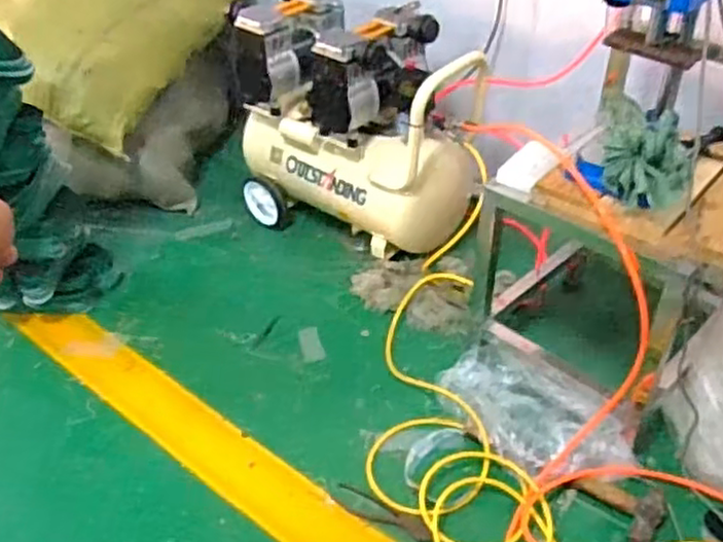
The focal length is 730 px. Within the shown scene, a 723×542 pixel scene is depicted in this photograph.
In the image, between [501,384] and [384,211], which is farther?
[384,211]

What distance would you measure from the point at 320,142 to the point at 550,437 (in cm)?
89.2

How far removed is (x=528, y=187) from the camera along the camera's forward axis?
124.2 centimetres

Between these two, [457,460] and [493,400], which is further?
[493,400]

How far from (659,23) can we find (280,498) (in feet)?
3.354

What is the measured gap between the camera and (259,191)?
2.013 metres

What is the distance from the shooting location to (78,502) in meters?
1.341

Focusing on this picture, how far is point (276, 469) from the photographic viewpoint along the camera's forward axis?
4.576 ft

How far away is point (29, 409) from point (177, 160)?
965 mm

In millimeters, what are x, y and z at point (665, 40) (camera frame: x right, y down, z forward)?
(461, -348, 1101)

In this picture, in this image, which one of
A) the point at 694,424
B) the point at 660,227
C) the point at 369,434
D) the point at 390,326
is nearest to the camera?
the point at 660,227

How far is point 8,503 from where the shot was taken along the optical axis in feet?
4.341

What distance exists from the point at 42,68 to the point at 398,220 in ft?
3.284

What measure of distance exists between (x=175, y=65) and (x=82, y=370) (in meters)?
0.952

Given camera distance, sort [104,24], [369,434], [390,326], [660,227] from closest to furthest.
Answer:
[660,227] → [369,434] → [390,326] → [104,24]

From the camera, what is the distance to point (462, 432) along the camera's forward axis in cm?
144.2

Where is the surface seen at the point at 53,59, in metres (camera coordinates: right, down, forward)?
(-0.797, -0.549, 1.894)

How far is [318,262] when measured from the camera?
1911 mm

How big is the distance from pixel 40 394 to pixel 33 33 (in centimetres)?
95.2

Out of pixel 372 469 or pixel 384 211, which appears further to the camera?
pixel 384 211

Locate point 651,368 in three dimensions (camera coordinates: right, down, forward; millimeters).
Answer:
(493, 166, 1228)

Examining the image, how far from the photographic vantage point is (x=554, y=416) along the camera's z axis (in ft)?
4.587

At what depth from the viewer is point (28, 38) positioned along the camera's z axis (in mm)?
1876
